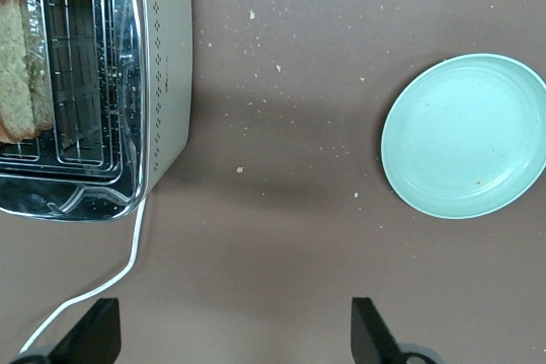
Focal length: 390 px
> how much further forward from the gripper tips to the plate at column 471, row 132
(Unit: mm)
About 308 millimetres
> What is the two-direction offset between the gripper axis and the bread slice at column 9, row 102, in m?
Left: 0.161 metres and up: 0.090 metres
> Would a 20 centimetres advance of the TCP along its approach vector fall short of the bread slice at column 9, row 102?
No
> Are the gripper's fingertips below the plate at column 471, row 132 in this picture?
Yes
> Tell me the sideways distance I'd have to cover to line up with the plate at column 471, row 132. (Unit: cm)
Right: 26.0 centimetres
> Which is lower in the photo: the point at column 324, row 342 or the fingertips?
The point at column 324, row 342
